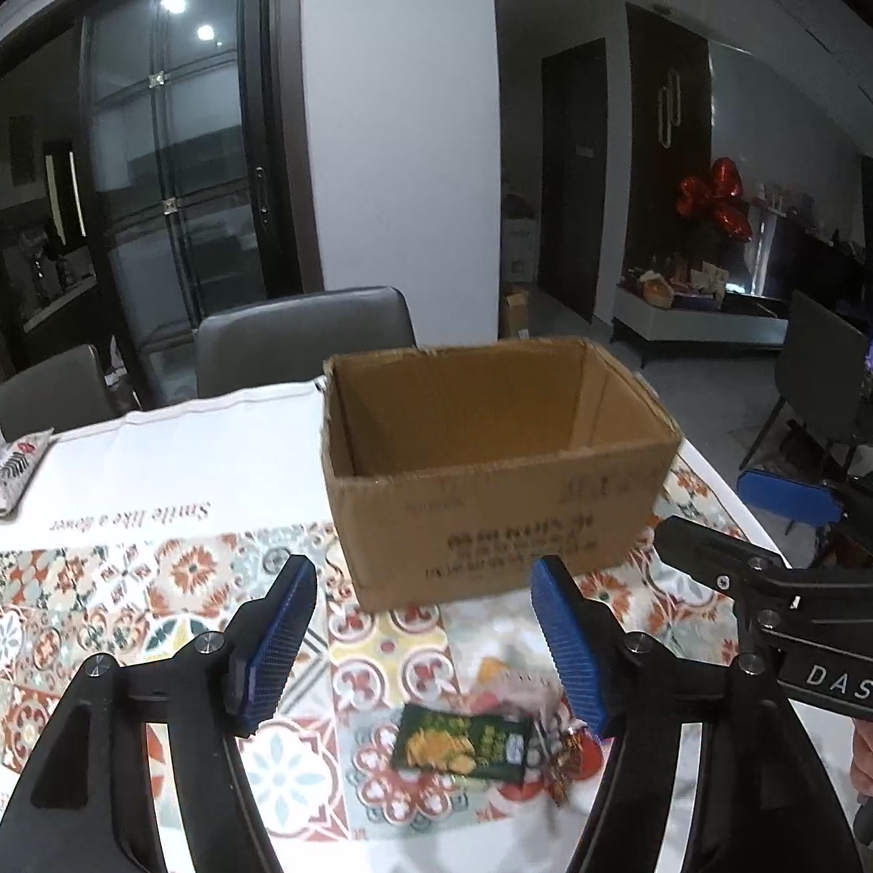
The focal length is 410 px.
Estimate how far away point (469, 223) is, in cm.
118.2
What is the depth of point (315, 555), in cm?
36.1
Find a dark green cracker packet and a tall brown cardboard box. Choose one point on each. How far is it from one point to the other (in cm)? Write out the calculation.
Dark green cracker packet: pixel (482, 747), depth ≈ 21.2 cm
Tall brown cardboard box: pixel (415, 444), depth ≈ 38.4 cm
Difference across the image ≈ 20.0 cm
Depth difference = 38.4 - 21.2 = 17.2 cm
Total distance = sqrt(difference across the image^2 + depth difference^2) = sqrt(20.0^2 + 17.2^2) = 26.4 cm
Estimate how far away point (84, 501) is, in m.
0.421
